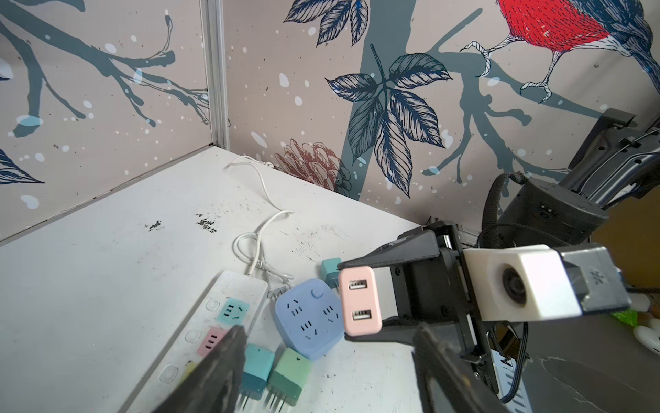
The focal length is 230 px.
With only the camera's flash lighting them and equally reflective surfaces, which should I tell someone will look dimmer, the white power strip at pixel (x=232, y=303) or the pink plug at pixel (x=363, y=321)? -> the white power strip
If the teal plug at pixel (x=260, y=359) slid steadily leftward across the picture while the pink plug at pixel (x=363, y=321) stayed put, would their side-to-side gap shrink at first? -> no
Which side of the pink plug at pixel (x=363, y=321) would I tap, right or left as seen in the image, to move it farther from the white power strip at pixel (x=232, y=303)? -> left
